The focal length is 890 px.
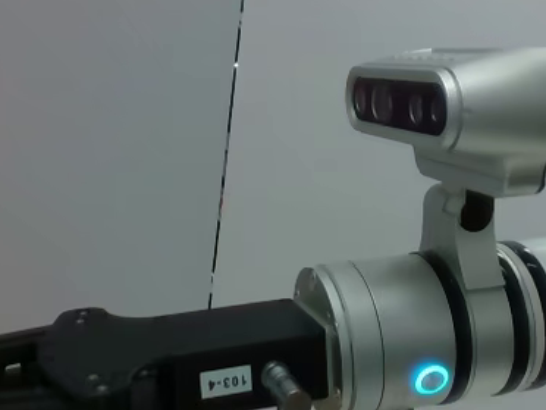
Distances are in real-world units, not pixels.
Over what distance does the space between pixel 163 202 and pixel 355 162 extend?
194 millimetres

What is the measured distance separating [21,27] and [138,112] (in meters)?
0.16

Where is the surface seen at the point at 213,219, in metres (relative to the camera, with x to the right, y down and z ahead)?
(-0.060, 0.015, 0.894)

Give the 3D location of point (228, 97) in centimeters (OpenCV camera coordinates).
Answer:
(-4.5, -10.8, 91.0)

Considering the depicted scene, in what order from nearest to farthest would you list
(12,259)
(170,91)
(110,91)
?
(12,259) < (110,91) < (170,91)

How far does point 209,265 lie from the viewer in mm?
892

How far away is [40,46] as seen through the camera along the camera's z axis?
0.63 meters

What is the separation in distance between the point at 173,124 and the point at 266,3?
0.610 feet

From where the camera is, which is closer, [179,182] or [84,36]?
[84,36]

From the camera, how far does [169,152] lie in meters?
0.80

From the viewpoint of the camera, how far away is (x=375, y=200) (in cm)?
85.8

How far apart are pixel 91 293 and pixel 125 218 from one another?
7.4cm

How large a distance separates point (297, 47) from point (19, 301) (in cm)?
41.1

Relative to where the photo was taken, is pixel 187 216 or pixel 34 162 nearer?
pixel 34 162

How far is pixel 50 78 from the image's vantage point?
639 millimetres

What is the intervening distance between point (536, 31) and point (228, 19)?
0.29 meters

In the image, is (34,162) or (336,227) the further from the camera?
(336,227)

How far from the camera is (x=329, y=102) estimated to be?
0.88 metres

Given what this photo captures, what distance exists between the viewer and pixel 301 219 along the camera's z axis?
877mm

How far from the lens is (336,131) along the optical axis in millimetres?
877

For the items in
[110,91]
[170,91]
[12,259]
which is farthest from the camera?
[170,91]

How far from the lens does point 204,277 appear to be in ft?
2.90

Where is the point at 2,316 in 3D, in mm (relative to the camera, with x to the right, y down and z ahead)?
(-183, 76, 601)
